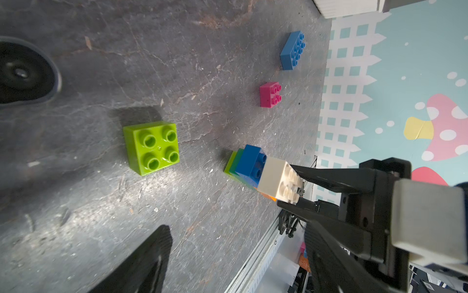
Suppose someone at the camera is told the lime green square brick @ (151, 143) is leftward of the blue oblong plastic brick @ (291, 52). Were they told the truth?
yes

If a depth cutoff kept only the closer of the blue oblong plastic brick @ (291, 52) and the lime green square brick @ (151, 143), would the blue oblong plastic brick @ (291, 52) be kept?
no

To drag the lime green square brick @ (151, 143) toward the middle of the image, which side of it do you hold, left or right?
right

Cropping away the upper part of the picture bit by bit, which of the lime green square brick @ (151, 143) or the pink brick @ (270, 97) is the last to remain?
the lime green square brick

If the blue oblong plastic brick @ (291, 52) were picked up and set down right beside the lime green square brick @ (151, 143), would it have moved mostly away from the camera or toward the camera?
toward the camera

